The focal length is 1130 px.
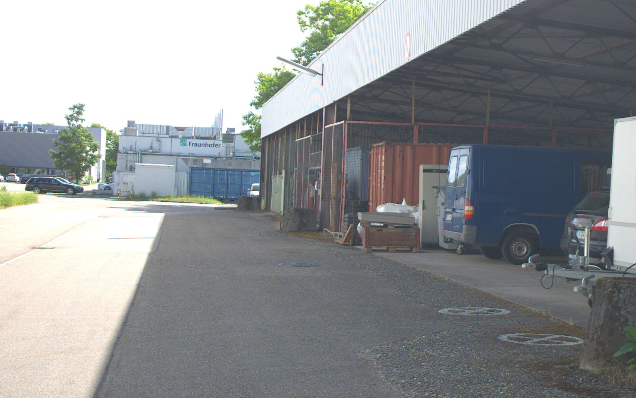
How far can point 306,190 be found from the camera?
4568 centimetres

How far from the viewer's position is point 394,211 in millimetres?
27900

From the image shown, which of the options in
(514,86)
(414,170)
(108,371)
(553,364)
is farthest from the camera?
(514,86)

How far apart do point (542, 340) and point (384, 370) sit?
2361 mm

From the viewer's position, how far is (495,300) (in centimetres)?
1500

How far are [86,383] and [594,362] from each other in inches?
156

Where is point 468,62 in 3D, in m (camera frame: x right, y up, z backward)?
(4.27, 3.70, -31.86)

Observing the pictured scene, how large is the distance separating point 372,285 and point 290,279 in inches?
56.4

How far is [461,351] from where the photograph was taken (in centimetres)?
1036

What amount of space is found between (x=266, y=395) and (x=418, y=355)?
7.55 feet

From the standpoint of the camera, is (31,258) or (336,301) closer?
(336,301)

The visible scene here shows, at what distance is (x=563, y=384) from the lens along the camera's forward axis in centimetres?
865

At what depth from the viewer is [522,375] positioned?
29.5 ft

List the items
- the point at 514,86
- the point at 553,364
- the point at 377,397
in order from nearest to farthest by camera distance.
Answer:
the point at 377,397 → the point at 553,364 → the point at 514,86

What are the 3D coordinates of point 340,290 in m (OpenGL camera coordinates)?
(0.35, -1.35, -16.14)

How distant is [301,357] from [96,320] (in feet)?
10.6

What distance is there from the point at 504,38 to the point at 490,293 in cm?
1315

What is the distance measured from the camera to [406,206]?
27930mm

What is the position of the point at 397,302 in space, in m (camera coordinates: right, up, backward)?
(1.05, -1.38, -14.65)

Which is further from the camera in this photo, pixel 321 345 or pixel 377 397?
pixel 321 345

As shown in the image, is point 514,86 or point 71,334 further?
point 514,86

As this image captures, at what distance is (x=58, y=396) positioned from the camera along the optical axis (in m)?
8.04

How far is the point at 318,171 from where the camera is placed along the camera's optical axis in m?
41.7
